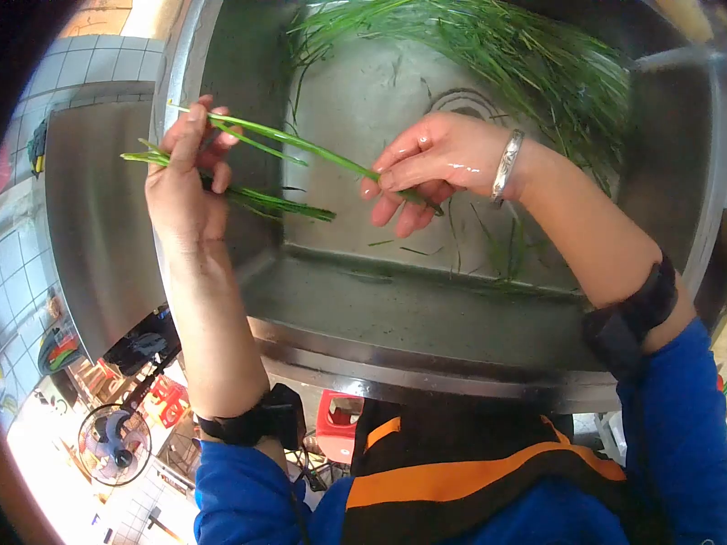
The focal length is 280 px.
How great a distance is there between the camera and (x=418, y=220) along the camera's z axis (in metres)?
0.21

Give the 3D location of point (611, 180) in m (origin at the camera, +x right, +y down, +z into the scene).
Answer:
(0.323, -0.131, 0.245)

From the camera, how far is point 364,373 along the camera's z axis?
0.849ft

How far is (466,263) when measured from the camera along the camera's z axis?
359mm

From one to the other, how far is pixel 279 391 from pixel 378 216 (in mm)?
179

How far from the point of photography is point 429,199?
8.22 inches

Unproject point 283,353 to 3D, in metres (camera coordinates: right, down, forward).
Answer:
(-0.086, 0.084, 0.277)

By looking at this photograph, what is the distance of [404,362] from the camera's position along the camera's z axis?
0.812 ft

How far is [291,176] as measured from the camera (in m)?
0.38

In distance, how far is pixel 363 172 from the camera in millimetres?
197

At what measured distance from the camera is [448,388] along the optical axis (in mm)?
244

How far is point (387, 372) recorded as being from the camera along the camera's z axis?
0.832 ft

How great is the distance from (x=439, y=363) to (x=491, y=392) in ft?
0.22

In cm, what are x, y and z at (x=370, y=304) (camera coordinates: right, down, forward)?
(0.7, 3.6, 31.7)
